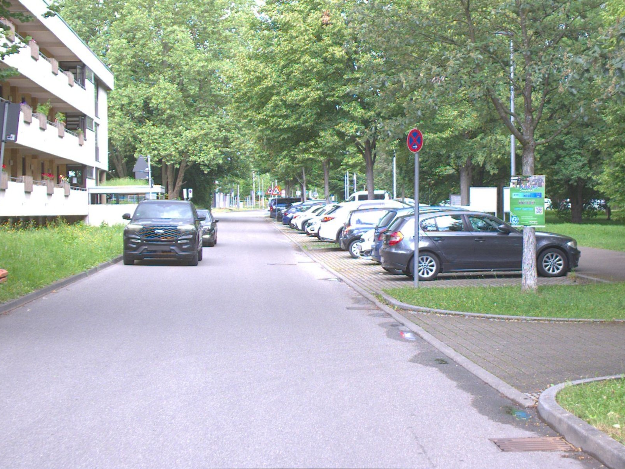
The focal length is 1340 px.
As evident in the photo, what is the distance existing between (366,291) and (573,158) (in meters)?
54.5

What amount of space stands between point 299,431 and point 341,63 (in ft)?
120

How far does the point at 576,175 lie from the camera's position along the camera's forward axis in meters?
75.4

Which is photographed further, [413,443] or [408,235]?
[408,235]

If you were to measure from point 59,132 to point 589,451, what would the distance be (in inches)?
2016

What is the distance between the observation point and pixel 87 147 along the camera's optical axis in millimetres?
68602

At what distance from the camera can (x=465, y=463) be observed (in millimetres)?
8450

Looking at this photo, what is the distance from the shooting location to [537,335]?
16736mm

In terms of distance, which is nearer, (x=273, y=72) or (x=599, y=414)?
(x=599, y=414)

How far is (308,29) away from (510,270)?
2001 cm

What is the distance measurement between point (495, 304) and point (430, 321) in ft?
6.16

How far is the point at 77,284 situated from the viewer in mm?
25783

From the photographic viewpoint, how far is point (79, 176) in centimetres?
6498

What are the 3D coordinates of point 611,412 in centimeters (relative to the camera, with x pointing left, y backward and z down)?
(-218, -978, 128)

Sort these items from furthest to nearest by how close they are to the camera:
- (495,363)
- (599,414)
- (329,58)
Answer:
1. (329,58)
2. (495,363)
3. (599,414)

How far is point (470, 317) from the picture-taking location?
1913cm

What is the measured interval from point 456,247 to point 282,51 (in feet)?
73.1

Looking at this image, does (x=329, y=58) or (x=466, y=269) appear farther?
(x=329, y=58)

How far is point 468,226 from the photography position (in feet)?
91.8

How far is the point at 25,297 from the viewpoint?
2077 centimetres

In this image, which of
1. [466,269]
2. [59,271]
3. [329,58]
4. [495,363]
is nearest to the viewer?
[495,363]

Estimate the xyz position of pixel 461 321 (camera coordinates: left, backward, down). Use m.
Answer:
(-2.07, -18.67, 1.21)

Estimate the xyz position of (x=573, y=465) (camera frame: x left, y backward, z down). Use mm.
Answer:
(-1639, -8435, 1441)
